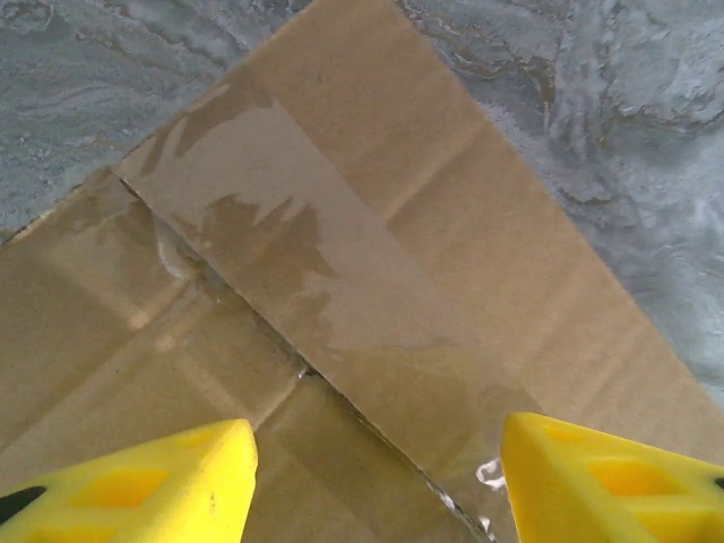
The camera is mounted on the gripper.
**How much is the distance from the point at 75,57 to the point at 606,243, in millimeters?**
Approx. 333 mm.

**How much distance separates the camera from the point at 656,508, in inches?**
Approx. 2.2 in.

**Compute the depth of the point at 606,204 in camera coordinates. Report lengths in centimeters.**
Approx. 29.9 cm.

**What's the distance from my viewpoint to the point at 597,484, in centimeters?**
Approx. 6.2 cm.

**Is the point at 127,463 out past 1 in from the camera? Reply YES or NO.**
YES.

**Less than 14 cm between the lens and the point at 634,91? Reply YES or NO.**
NO.

